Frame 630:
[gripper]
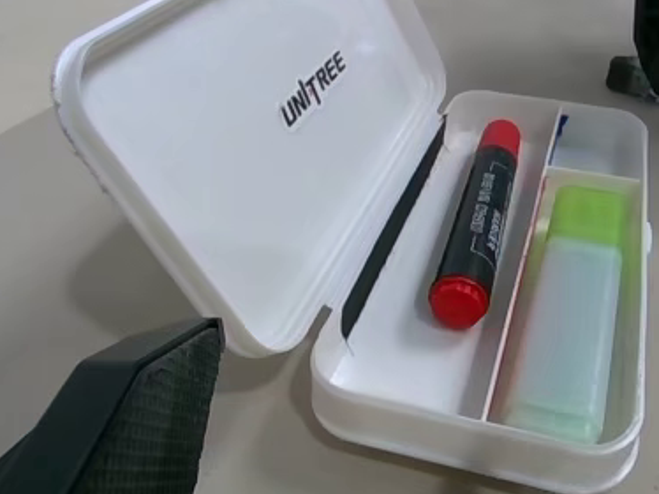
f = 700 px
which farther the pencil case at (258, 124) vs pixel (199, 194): the pencil case at (258, 124)
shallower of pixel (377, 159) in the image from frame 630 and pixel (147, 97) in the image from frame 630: pixel (147, 97) in the image from frame 630
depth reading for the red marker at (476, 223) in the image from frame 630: 23 cm
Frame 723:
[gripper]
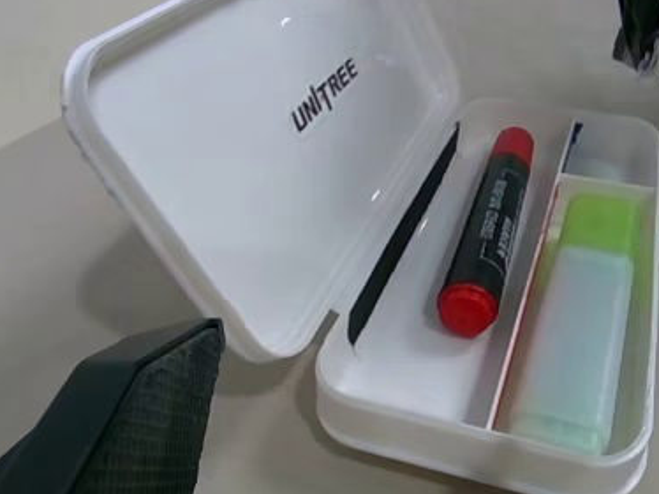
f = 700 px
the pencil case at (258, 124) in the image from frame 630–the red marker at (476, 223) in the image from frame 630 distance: 8 cm
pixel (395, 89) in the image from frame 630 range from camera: 29 cm
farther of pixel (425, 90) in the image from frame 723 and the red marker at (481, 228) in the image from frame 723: pixel (425, 90) in the image from frame 723
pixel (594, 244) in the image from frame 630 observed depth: 22 cm
